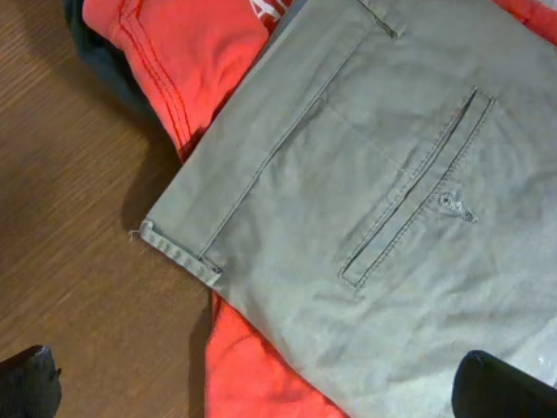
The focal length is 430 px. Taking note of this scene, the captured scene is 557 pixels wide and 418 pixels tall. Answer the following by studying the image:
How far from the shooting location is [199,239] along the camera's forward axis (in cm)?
23.0

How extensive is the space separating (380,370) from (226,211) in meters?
0.122

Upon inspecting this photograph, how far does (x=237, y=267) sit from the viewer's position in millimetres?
228

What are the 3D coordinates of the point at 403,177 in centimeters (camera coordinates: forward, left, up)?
(24.1, -6.9, 1.7)

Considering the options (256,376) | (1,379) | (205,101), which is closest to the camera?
(1,379)

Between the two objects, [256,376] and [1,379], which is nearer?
[1,379]

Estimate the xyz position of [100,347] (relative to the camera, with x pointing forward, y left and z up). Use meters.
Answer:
(0.236, 0.102, -0.079)

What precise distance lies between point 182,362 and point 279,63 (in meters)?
0.177

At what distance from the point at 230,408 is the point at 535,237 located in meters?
0.200

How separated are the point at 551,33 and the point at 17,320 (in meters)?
0.362

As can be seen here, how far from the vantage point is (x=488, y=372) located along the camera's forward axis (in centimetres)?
8.4

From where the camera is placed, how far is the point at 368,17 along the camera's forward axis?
0.242 meters

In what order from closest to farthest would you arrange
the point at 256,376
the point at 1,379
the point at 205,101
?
the point at 1,379 < the point at 205,101 < the point at 256,376

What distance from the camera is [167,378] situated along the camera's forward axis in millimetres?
240

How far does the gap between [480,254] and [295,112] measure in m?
0.133

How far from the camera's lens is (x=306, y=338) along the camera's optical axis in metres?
0.229

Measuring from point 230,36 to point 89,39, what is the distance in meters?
0.071

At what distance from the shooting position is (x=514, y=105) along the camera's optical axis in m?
0.256

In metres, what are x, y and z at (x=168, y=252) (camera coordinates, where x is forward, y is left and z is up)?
(0.231, 0.061, -0.024)

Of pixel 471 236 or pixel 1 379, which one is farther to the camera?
pixel 471 236

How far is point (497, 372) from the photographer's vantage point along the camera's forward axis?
0.082 meters

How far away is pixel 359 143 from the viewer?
0.237 meters
